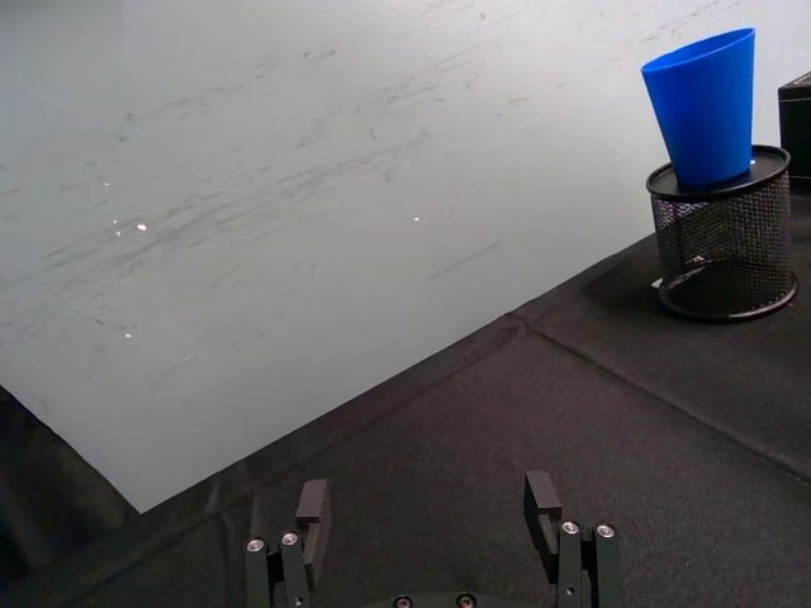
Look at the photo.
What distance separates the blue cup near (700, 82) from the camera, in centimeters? 29.4
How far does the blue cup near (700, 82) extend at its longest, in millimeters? 92
